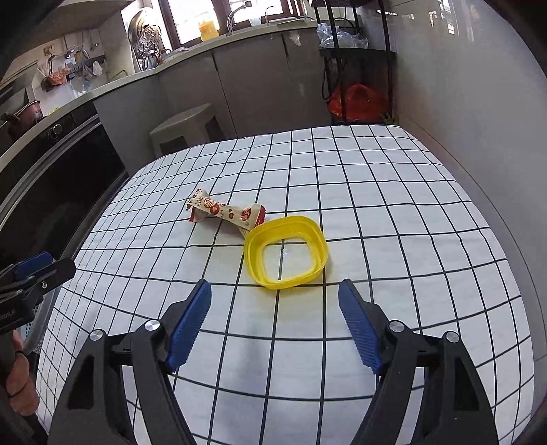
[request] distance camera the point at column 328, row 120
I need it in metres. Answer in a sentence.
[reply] From where the picture was taken, the point at column 328, row 120 is about 0.937 m away.
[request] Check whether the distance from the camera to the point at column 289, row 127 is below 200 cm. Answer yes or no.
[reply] yes
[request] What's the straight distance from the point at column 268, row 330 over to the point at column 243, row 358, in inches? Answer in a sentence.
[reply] A string stretched from the point at column 268, row 330 to the point at column 243, row 358 would measure 1.2 in.
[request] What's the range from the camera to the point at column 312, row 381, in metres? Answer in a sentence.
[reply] The distance from the camera to the point at column 312, row 381 is 0.116 m.
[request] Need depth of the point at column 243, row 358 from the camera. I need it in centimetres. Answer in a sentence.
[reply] The depth of the point at column 243, row 358 is 13.7 cm.
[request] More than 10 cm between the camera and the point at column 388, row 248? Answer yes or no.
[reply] yes
